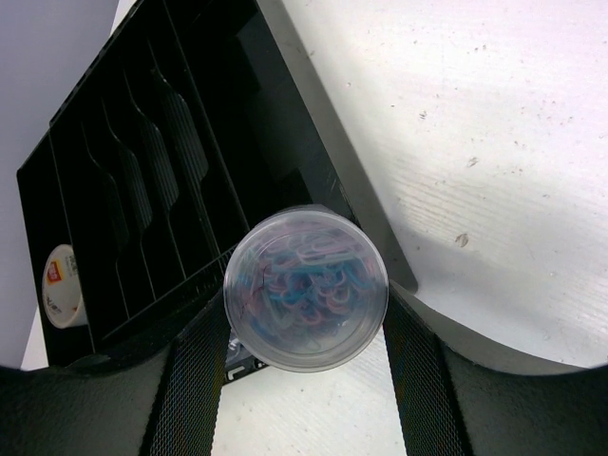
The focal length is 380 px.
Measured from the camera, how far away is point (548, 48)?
7.80 inches

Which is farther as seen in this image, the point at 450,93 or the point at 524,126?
the point at 450,93

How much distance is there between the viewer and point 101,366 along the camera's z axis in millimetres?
63

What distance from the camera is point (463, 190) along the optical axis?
8.57 inches

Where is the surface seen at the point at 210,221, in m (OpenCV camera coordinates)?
(-0.077, -0.009, 0.283)

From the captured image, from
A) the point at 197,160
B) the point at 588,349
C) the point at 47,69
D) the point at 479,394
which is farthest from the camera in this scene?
the point at 47,69

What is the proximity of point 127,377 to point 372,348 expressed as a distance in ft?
0.656

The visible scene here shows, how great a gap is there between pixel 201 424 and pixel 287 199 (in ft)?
0.625

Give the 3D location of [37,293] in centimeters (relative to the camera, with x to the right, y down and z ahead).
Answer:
(-29.5, 6.4, 39.7)

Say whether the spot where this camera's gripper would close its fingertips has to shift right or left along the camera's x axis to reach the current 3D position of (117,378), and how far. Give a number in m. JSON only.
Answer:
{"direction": "left", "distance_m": 0.029}

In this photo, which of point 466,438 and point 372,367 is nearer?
point 466,438

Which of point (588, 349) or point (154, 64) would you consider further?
point (154, 64)

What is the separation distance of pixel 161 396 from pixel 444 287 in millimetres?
182

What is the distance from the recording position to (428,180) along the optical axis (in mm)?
229

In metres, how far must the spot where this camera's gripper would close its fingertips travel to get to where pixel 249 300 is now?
0.026

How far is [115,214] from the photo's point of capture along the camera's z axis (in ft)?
1.295

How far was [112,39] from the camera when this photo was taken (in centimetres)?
34.8

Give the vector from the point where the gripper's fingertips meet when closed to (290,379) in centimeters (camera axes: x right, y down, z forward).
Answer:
(-1.4, 8.9, 12.5)

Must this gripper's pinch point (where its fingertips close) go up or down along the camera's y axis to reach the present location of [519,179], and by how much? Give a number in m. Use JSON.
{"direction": "up", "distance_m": 0.048}

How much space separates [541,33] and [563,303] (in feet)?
0.475

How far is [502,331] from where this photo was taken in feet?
0.666

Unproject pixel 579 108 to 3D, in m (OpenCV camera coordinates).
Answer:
(0.137, -0.064, 0.190)

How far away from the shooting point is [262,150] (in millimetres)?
290

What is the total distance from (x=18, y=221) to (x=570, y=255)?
0.607 m

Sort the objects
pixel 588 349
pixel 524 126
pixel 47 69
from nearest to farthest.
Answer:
pixel 588 349, pixel 524 126, pixel 47 69

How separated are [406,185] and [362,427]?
0.525 feet

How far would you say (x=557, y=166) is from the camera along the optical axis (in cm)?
19.3
